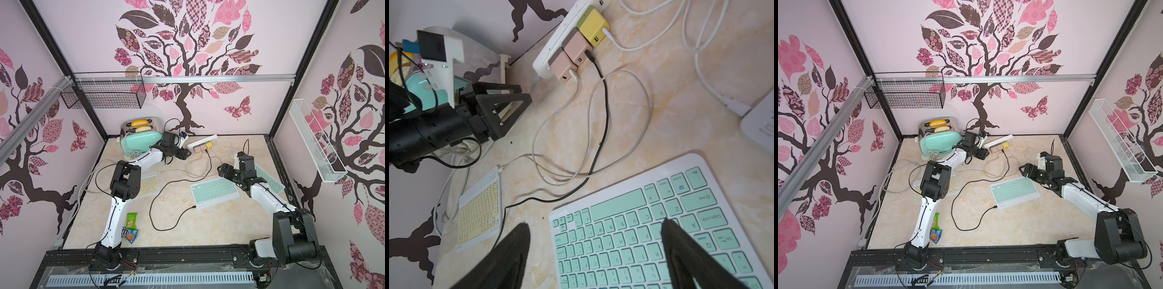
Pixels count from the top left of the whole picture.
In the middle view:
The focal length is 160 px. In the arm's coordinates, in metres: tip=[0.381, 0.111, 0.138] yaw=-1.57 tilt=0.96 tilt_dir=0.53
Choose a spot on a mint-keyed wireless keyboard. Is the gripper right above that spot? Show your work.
Mint-keyed wireless keyboard: at (619, 240)
Spot straight below the gripper: (656, 214)
Gap right in the image ≈ -0.051 m
Gap up in the image ≈ -0.032 m
Image right, in the arm's axes = (cos(yaw), sin(yaw)) = (cos(-1.57), sin(-1.57)) = (0.001, -1.000)
Image up, in the arm's axes = (-sin(yaw), cos(yaw)) = (1.000, 0.001)
Move = gap right * image right + gap up * image up = -0.051 * (0.001, -1.000) + (-0.032) * (1.000, 0.001) = (-0.032, 0.051) m
New position = tip + move = (0.381, 0.111) + (-0.032, 0.051) = (0.349, 0.162) m
Distance to move = sqrt((-0.032)^2 + 0.051^2) = 0.060 m
Lined up (within 0.02 m)? 0.060 >= 0.02, so no
